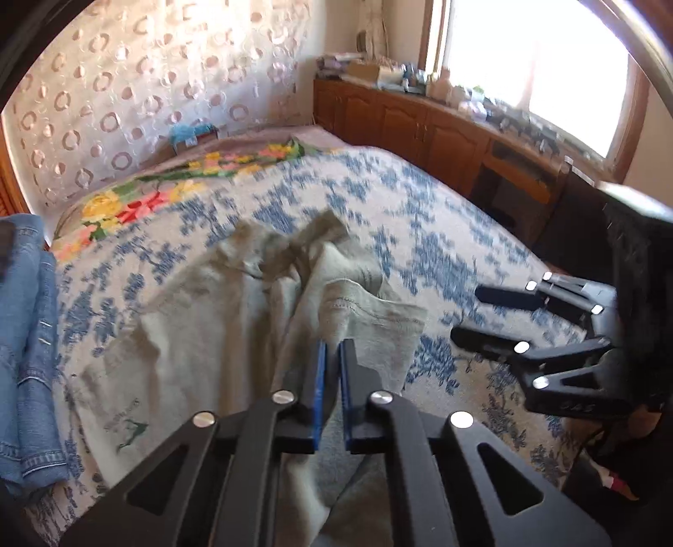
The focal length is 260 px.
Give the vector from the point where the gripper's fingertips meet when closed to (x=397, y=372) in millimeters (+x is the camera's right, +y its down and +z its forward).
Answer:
(35, 17, 4)

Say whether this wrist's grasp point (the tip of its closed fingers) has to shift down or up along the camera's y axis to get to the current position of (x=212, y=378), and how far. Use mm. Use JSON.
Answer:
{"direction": "down", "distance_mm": 27}

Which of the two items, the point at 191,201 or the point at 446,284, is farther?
the point at 191,201

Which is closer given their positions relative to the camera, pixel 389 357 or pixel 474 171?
pixel 389 357

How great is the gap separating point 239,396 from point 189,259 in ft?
0.463

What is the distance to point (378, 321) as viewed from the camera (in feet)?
0.462

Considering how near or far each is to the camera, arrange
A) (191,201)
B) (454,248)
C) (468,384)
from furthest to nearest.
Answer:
1. (191,201)
2. (454,248)
3. (468,384)

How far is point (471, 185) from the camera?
1118 millimetres

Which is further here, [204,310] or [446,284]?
[446,284]

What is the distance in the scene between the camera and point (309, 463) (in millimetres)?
101

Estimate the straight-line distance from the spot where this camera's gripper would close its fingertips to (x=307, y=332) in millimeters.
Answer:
17

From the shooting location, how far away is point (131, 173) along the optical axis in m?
1.289

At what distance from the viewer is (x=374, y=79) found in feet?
4.181

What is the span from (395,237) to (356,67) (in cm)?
178.0

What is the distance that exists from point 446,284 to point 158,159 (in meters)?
1.980

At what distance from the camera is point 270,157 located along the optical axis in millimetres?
978

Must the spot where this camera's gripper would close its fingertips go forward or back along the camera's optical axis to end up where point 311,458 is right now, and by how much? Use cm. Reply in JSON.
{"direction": "back", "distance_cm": 2.8}

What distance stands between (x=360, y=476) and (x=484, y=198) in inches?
60.66

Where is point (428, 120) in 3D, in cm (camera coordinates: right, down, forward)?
(50.1, -85.0, 113.4)

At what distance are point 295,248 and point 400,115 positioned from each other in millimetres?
1474

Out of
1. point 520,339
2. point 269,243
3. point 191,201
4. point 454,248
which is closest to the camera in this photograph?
point 520,339

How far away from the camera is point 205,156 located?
960 mm

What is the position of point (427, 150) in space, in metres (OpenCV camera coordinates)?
(0.509, -0.711, 1.240)

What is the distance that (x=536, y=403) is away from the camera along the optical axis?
3.38 inches

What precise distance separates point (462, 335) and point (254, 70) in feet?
6.697

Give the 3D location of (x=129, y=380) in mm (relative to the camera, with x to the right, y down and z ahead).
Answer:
(-146, 71, 129)

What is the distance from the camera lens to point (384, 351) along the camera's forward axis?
0.136 metres
